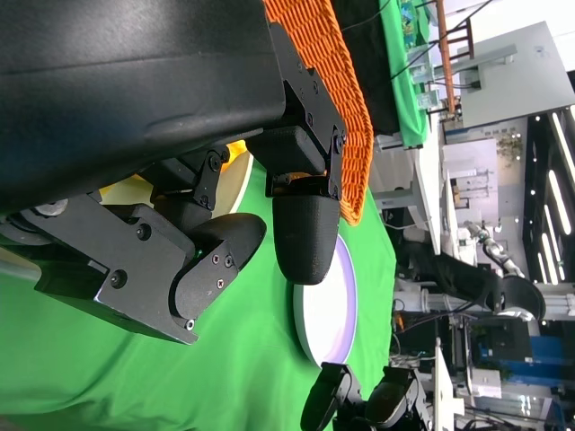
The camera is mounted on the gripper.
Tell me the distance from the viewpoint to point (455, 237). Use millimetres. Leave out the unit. 2827
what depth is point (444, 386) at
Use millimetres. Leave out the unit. 1724
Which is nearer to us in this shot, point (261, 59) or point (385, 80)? point (261, 59)
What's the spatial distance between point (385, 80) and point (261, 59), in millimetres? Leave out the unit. 1000
